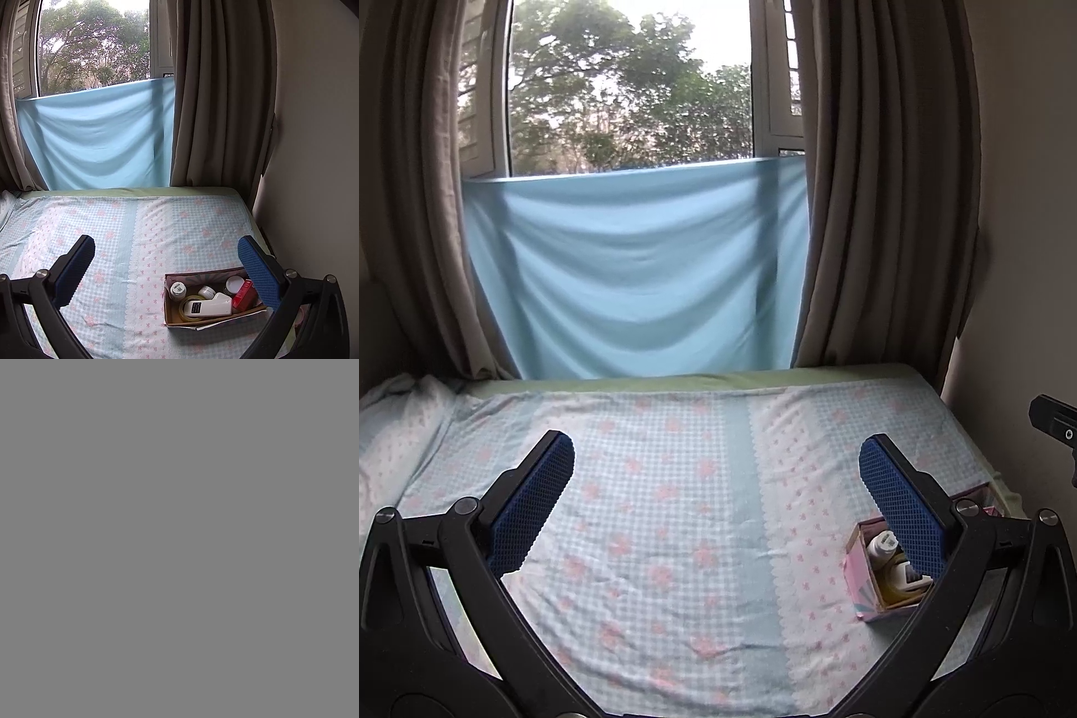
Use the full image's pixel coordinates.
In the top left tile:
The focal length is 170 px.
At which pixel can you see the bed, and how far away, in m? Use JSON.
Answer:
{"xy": [137, 221], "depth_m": 0.780}

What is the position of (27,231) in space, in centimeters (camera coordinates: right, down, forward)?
(-83.3, 27.9, 62.2)

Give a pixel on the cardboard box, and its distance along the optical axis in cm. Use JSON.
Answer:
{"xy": [173, 317], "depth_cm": 41.0}

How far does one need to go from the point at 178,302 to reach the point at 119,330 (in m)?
0.222

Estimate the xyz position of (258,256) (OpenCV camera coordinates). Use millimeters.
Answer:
(48, 44, 85)

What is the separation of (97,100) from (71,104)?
0.201 m

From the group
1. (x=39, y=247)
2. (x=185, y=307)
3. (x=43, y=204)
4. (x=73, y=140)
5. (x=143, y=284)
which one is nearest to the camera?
(x=185, y=307)

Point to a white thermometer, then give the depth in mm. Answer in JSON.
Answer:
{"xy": [208, 305], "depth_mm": 402}

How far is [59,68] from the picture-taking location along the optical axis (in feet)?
2.458

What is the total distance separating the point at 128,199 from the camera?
0.891 metres

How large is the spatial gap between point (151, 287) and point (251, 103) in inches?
38.34

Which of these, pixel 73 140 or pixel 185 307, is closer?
pixel 185 307

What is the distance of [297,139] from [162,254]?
0.795 metres

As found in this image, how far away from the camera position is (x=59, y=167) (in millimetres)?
1083

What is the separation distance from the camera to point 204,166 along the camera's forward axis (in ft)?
3.323

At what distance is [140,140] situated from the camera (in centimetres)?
107.7

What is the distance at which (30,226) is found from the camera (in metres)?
0.657

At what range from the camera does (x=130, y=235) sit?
2.303 feet

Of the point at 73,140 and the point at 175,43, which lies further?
the point at 73,140

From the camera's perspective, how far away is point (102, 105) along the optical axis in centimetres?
92.1
